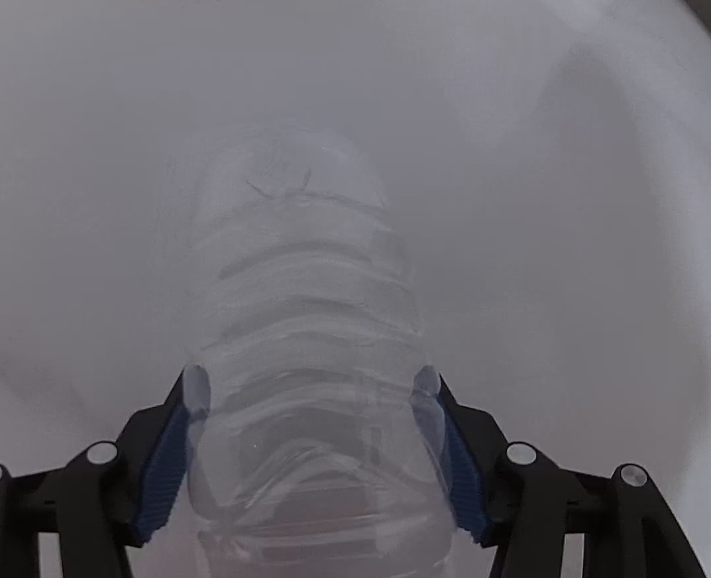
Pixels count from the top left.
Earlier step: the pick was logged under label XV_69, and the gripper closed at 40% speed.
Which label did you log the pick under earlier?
The pick was logged under label XV_69.

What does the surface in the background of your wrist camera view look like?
It is a plain, smooth, pale grey or white surface.

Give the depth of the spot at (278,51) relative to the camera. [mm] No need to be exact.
Roughly 185 millimeters

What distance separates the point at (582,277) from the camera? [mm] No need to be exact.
Roughly 178 millimeters

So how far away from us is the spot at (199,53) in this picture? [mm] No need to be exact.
Roughly 180 millimeters

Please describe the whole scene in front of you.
A clear plastic bottle with ridged sides is between the two black gripper fingers, which have blue pads. Behind it is a plain, pale surface with soft shadows, and little else is in view.

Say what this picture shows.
It shows a transparent, ridged plastic bottle between the blue-padded fingers of a black gripper, against a pale surface.

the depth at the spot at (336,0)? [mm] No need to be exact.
Roughly 200 millimeters

